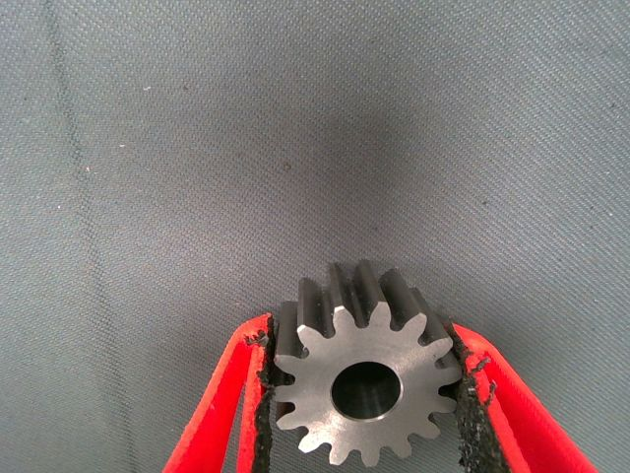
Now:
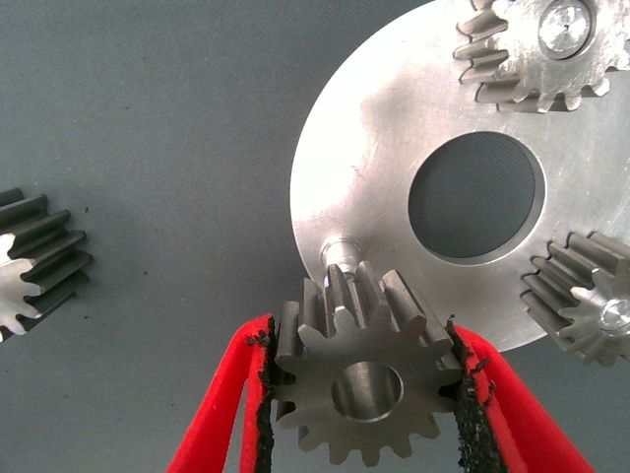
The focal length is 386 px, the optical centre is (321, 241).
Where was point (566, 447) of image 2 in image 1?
on the gripper
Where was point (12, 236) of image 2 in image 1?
out of view
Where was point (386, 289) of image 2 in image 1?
on the gripper
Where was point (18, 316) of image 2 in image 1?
out of view
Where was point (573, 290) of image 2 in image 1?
out of view
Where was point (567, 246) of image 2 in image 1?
out of view
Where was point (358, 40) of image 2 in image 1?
out of view
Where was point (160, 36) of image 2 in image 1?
out of view
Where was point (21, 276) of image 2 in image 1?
out of view
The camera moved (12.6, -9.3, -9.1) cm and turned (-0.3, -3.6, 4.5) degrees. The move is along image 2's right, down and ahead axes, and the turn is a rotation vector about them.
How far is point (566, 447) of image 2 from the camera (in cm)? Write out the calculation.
Match in image 1: it moves with the camera, so can't triangulate
Estimated depth ≈ 6.0 cm
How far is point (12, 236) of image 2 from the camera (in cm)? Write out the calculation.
Match in image 1: out of view, so can't triangulate
Estimated depth ≈ 13.0 cm
